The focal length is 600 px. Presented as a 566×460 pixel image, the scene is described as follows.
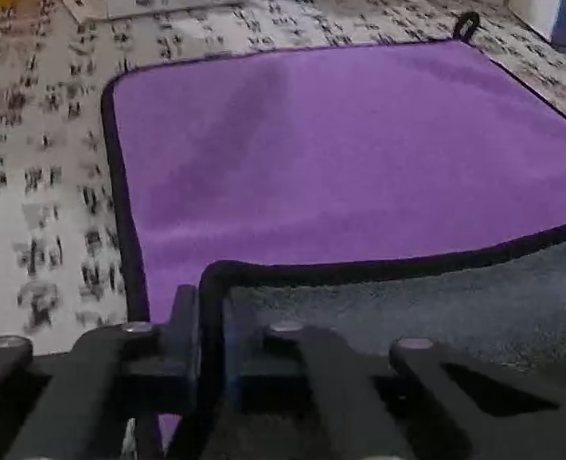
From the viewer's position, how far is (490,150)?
12.41 inches

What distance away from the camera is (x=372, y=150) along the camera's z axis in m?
0.306

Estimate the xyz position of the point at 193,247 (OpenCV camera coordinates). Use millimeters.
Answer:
(-36, 7, 237)

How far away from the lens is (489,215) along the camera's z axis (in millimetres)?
269

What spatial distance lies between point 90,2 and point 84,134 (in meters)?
0.226

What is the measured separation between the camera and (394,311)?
0.195 m

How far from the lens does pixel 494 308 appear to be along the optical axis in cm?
19.9

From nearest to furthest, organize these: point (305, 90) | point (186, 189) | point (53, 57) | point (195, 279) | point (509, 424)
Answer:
point (509, 424) < point (195, 279) < point (186, 189) < point (305, 90) < point (53, 57)

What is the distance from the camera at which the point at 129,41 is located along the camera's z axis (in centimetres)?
41.4

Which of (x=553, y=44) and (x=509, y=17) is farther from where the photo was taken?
(x=509, y=17)

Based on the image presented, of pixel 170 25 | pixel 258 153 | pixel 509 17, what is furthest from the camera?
pixel 509 17

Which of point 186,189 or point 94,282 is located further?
point 186,189

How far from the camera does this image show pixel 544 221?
26.9 centimetres

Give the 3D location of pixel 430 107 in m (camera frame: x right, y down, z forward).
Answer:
(0.091, -0.072, 0.350)

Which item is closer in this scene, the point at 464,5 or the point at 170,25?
the point at 170,25

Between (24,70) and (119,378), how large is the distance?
13.47 inches

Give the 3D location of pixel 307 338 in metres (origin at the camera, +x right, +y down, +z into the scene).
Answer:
(0.004, 0.019, 0.102)

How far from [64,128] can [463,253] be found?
0.219 metres

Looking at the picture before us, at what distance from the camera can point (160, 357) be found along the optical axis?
0.324 ft

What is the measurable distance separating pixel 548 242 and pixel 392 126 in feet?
0.409

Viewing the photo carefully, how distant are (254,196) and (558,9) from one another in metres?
0.360

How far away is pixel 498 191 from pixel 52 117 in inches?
9.76

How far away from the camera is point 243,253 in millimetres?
236
